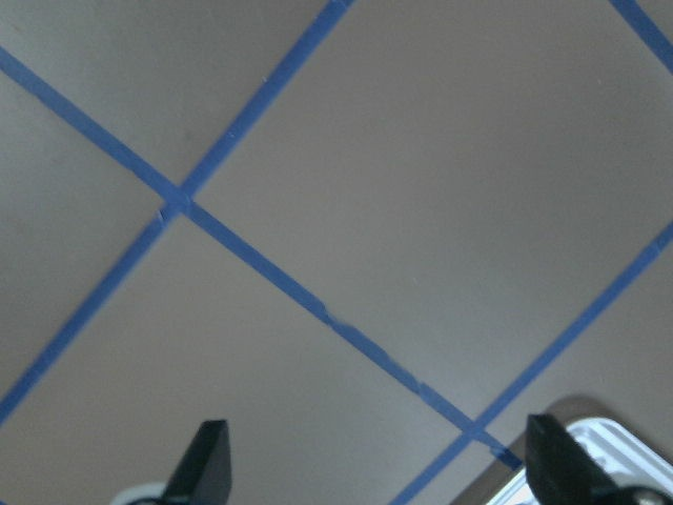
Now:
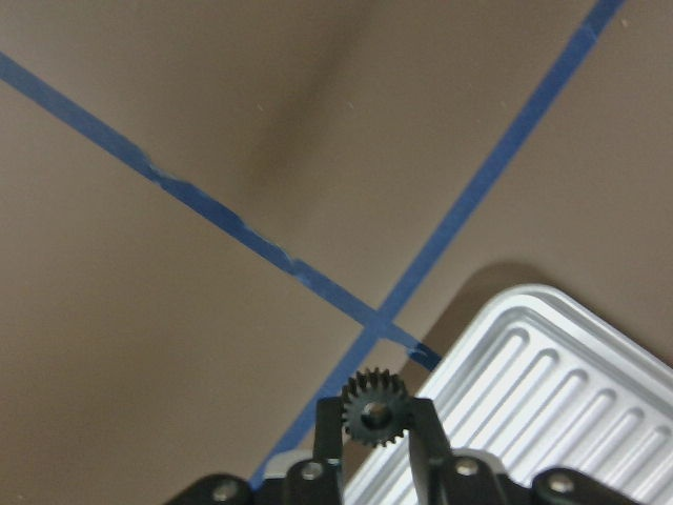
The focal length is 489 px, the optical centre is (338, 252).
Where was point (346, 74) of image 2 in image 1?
[476, 262]
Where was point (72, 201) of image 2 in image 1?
[266, 335]
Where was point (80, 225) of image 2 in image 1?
[269, 352]
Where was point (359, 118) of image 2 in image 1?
[481, 291]
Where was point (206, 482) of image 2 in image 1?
on the gripper
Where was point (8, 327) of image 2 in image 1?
[201, 420]
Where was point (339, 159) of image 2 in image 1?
[463, 317]
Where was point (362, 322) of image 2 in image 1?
[461, 428]
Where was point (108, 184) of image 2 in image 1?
[295, 325]
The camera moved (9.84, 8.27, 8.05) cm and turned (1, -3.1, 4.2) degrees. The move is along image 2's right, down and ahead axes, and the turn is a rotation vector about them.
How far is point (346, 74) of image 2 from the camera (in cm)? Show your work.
Match in image 1: (476, 262)
Lens distortion: small
With the camera's turn undone = (476, 262) rotated by (-1, 3.1, -4.2) degrees = (506, 259)
Shift in y = 259 - 74 = 185 px
Pixels from centre = 259 - 252 = 7 px
Depth = (focal length * move down - pixels from centre * move ahead) / shift = (489 * 8.27 - 7 * 8.05) / 185 = (4044.03 - 56.35) / 185 = 3987.68 / 185 = 21.6 cm
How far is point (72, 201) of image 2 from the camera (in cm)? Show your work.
Match in image 1: (266, 335)
Lens distortion: small
With the camera's turn undone = (266, 335) rotated by (-1, 3.1, -4.2) degrees = (299, 347)
Shift in x = 299 - 72 = 227 px
Pixels from centre = 299 - 338 = -39 px
Depth = (focal length * move right - pixels from centre * move ahead) / shift = (489 * 9.84 - (-39) * 8.05) / 227 = (4811.76 - (-313.95)) / 227 = 5125.71 / 227 = 22.6 cm
